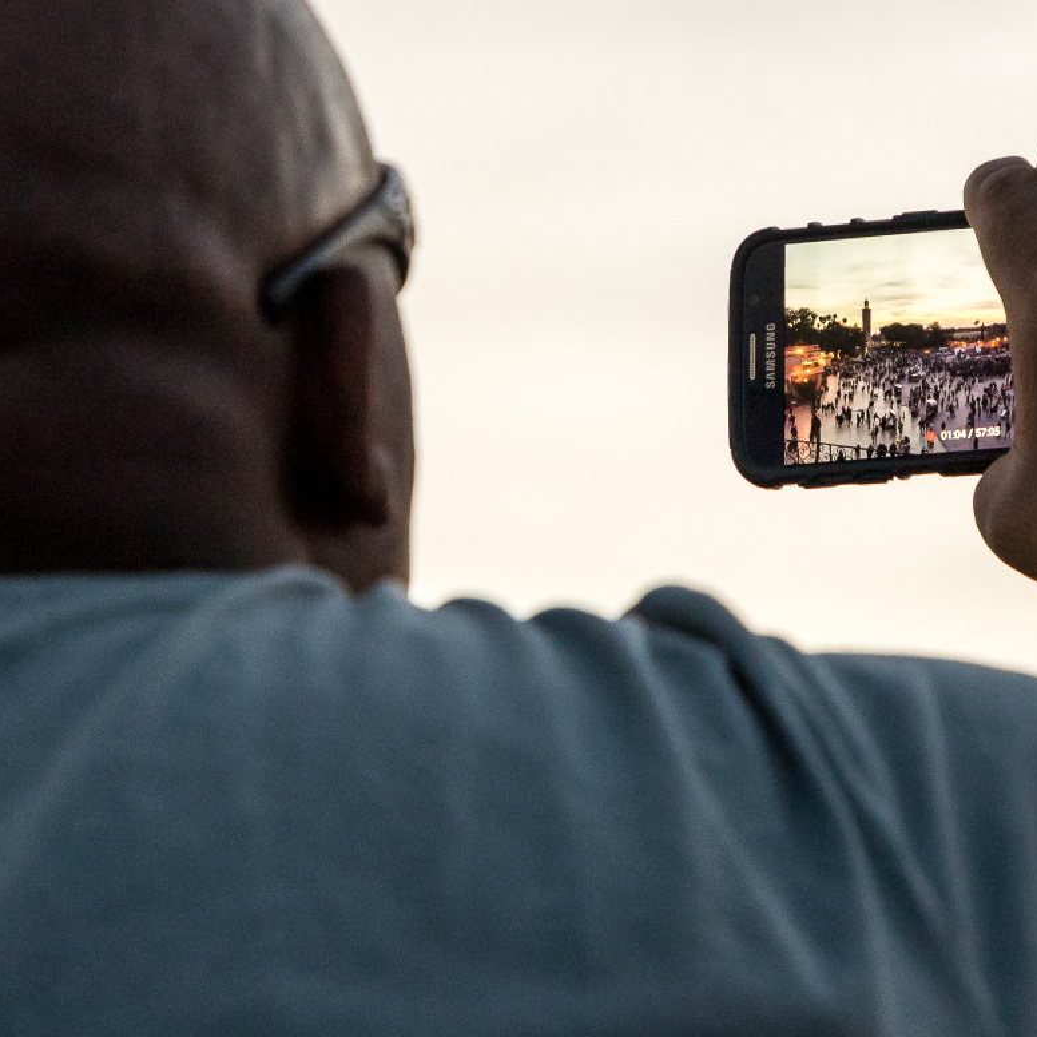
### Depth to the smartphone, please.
103.3 cm

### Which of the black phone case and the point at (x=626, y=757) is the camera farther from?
The black phone case

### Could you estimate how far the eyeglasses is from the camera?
68.7 cm

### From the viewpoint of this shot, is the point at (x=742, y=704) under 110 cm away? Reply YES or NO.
YES

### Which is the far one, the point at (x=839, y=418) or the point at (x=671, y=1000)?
The point at (x=839, y=418)

